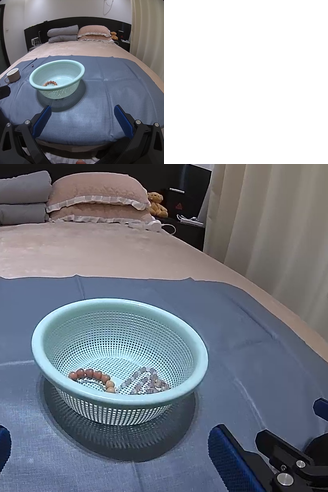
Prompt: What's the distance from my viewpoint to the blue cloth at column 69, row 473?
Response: 0.19 m

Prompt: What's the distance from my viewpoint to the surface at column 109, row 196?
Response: 1.24 m

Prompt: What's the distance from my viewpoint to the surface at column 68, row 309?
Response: 0.29 m

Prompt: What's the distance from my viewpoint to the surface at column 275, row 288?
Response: 1.25 m

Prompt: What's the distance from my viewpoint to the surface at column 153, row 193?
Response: 1.63 m

